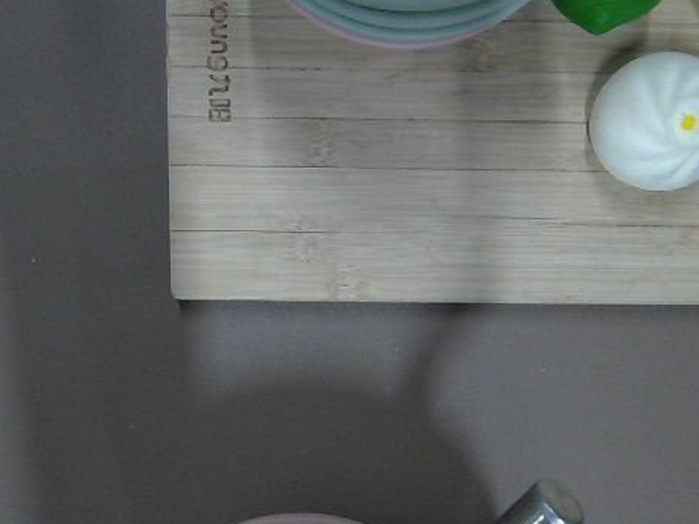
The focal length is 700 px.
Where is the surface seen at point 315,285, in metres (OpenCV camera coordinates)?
(-0.016, 0.011, 0.334)

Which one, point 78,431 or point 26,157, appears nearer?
point 26,157

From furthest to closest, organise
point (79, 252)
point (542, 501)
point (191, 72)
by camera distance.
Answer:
1. point (79, 252)
2. point (191, 72)
3. point (542, 501)

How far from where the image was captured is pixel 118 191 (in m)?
0.335

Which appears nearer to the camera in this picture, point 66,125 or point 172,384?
point 66,125

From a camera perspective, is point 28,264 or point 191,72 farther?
point 28,264

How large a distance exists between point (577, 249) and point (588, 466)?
115 mm

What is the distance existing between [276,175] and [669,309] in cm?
20.3

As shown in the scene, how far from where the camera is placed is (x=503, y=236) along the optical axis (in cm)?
33.4

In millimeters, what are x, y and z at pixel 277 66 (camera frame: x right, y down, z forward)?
(-32, -89, 315)

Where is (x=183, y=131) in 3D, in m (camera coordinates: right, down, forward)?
(-0.076, -0.060, 0.319)

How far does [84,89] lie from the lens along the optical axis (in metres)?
0.326

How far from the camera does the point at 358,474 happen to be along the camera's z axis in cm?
36.4

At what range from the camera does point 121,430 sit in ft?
1.169

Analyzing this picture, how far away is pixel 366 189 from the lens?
32.7 centimetres

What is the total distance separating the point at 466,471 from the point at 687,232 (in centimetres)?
15.9

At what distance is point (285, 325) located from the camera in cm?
34.9

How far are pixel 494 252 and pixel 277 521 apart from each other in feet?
0.511

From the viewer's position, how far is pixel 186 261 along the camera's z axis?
1.083ft

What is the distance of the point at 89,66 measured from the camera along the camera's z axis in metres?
0.324

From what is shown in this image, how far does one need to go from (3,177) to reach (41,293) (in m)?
0.059

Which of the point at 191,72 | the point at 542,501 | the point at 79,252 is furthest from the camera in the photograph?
the point at 79,252

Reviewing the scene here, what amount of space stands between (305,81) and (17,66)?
13.7 cm
